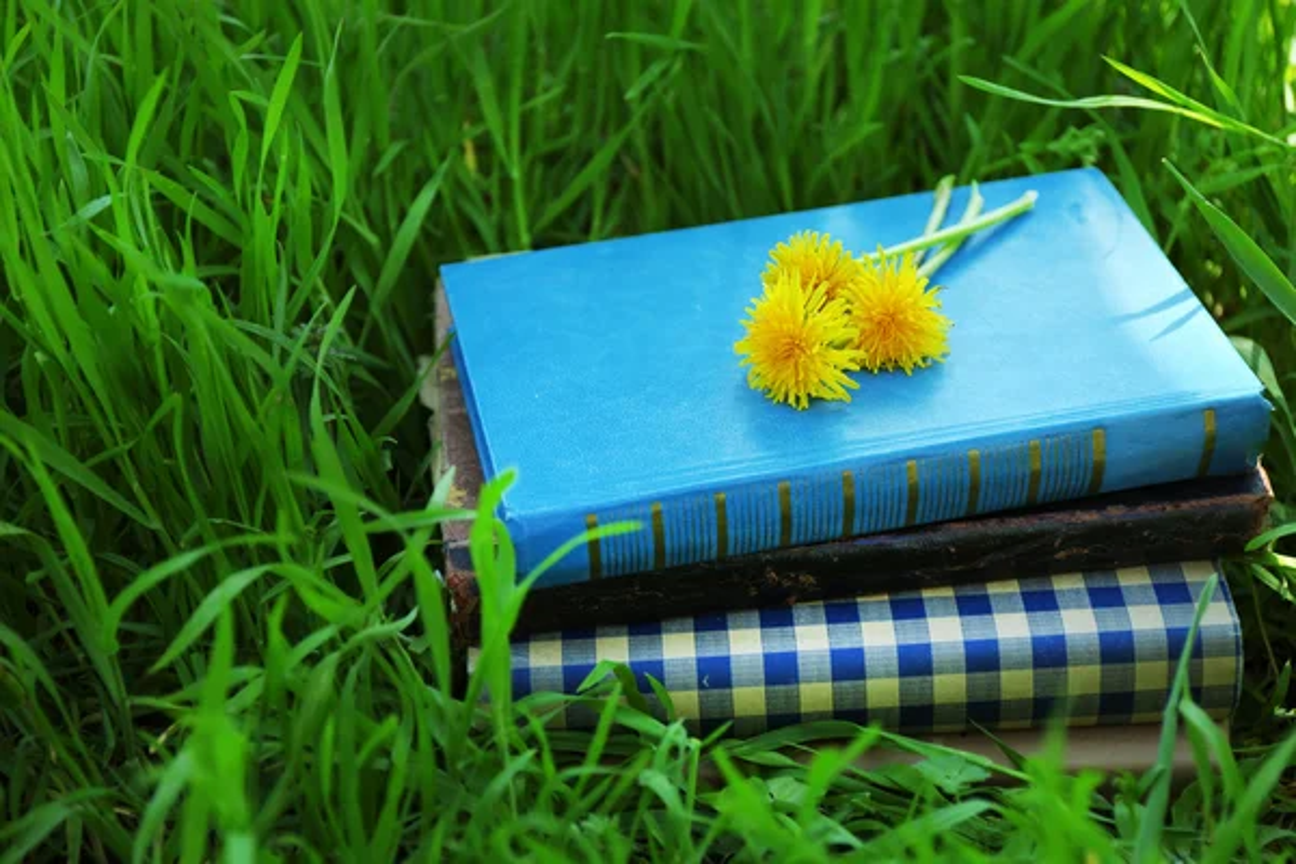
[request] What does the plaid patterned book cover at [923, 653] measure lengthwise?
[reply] 20.5cm
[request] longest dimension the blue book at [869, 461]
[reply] 20.7cm
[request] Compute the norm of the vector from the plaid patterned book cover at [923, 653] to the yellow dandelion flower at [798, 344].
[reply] 8.8cm
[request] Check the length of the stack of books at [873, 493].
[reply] 22.2cm
